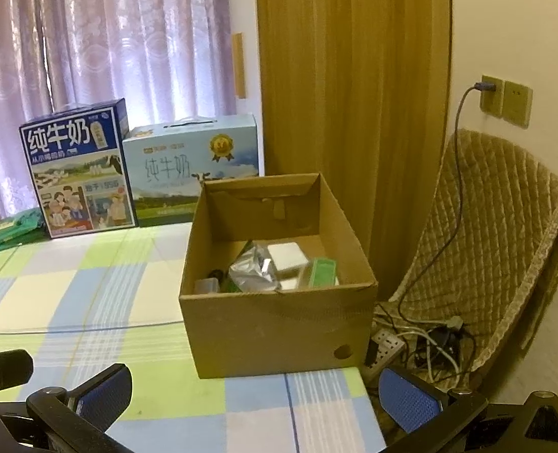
Q: Give me the direct distance from the open cardboard box near (277,332) to the small green carton near (323,271). Use a full sentence.
A: A string stretched from the open cardboard box near (277,332) to the small green carton near (323,271) would measure 112 mm.
Q: What's the camera's distance to the quilted chair near (490,241)? Use a full sentence.
A: The image puts the quilted chair near (490,241) at a depth of 711 mm.
Q: Check whether the distance from the camera to the small green carton near (323,271) exceeds 1100 mm.
A: Nope
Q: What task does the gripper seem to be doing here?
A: Packing or unpacking a box
Q: Camera-to-open cardboard box near (277,332) range? Use a full sentence.
A: The open cardboard box near (277,332) lies at roughly 400 mm from the camera.
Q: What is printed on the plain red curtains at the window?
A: The curtains are not plain red; they are a pale lilac colour with a faint pattern.
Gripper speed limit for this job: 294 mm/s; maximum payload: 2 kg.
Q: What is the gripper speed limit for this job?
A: The gripper speed limit is 294 mm/s.
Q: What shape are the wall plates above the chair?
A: Square
